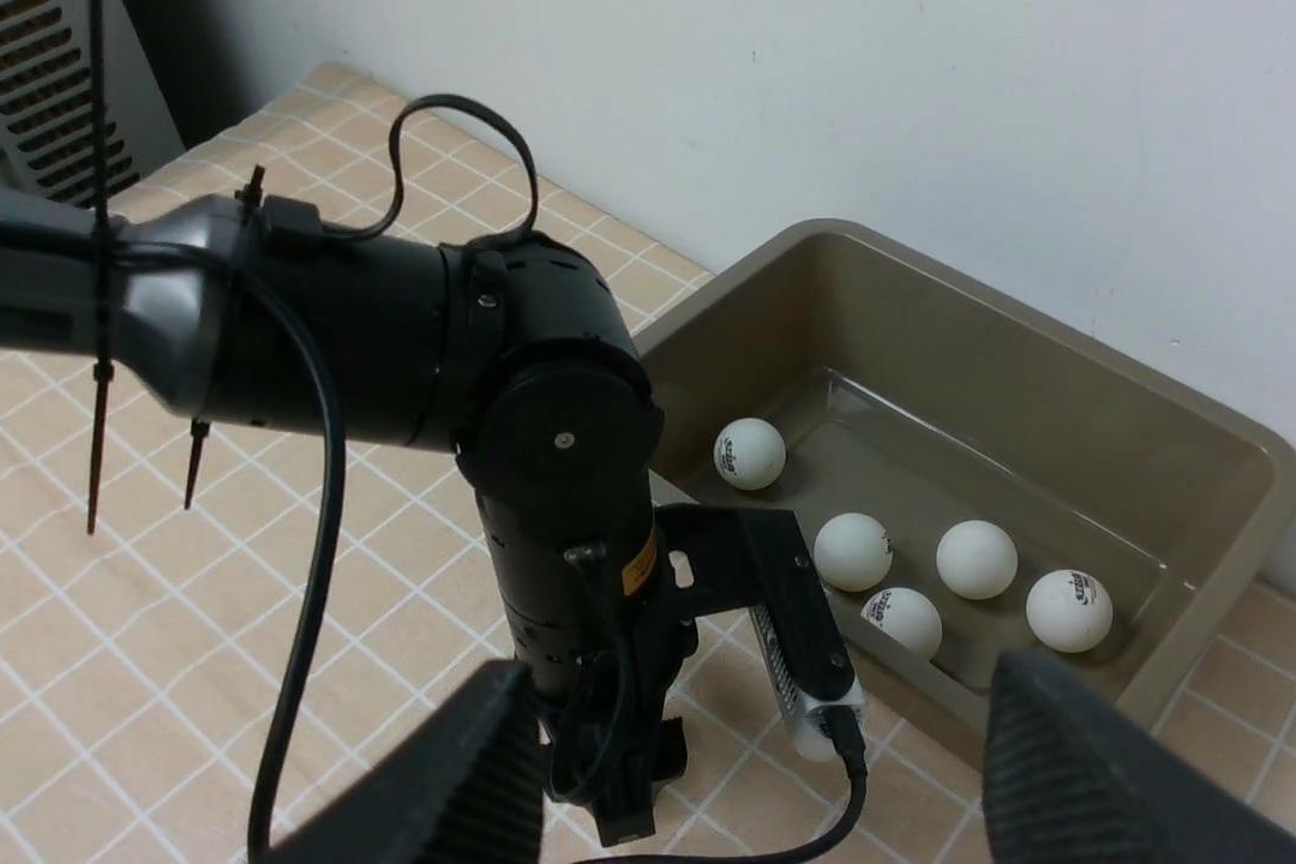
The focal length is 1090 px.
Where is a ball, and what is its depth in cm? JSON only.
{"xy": [1067, 598], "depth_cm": 52.2}
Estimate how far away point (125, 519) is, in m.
0.60
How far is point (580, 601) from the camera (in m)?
0.36
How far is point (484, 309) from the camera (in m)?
0.30
